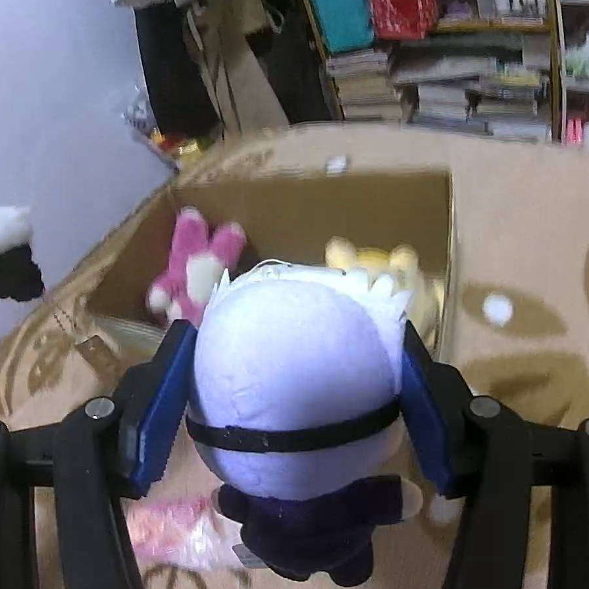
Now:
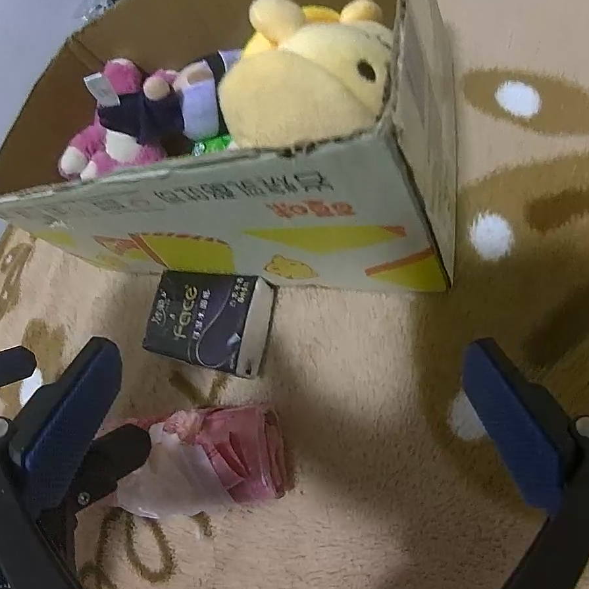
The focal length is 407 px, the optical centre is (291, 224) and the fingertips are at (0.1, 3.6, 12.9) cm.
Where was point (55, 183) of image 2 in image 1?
[151, 323]
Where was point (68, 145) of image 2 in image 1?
[155, 283]
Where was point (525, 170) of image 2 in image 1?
[495, 362]
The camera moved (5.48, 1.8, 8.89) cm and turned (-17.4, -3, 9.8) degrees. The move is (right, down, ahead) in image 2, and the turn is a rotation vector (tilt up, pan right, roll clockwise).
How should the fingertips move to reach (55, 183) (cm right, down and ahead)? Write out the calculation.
Same point in image 1: (151, 323)
Lens distortion: too large to triangulate
Estimated depth ~ 23.6 cm
Right of the camera ~ -15.7 cm
Down from the camera ~ -2.7 cm
From the fingertips = (right, down, depth) - fingertips = (-15.7, -2.7, 23.6) - (0.1, 3.6, 12.9) = (-15.8, -6.3, 10.7) cm
Between the fingers? no
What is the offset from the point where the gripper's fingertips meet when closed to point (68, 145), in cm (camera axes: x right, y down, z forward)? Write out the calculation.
Same point in image 1: (155, 283)
Lens distortion: too large to triangulate
Estimated depth ~ 24.4 cm
Right of the camera ~ -15.2 cm
Down from the camera ~ -5.4 cm
From the fingertips = (right, down, depth) - fingertips = (-15.2, -5.4, 24.4) - (0.1, 3.6, 12.9) = (-15.3, -9.0, 11.5) cm
Between the fingers? no
